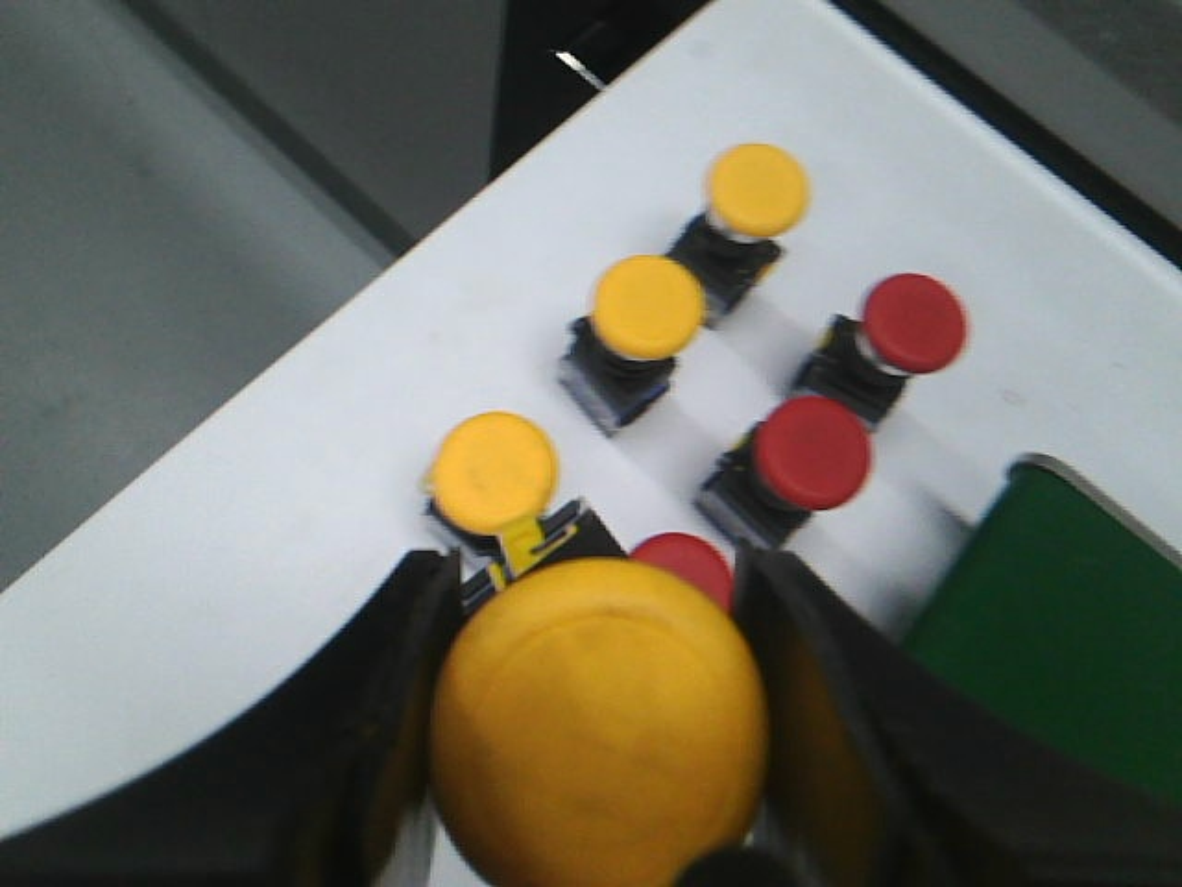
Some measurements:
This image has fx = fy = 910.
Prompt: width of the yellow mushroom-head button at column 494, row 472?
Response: 0.039 m

